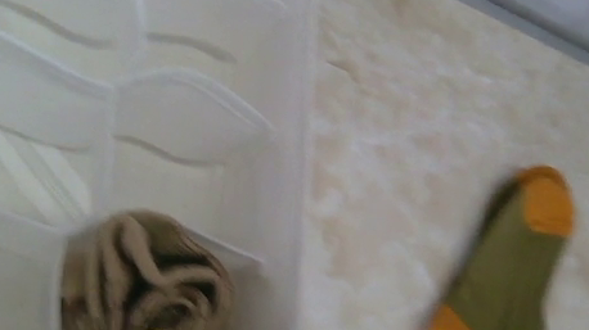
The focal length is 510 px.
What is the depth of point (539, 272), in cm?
38.9
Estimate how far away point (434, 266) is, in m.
0.364
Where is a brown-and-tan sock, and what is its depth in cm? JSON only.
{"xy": [144, 295], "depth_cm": 18.2}
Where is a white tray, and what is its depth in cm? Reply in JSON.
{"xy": [215, 19], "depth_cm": 23.9}
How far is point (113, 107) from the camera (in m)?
0.227
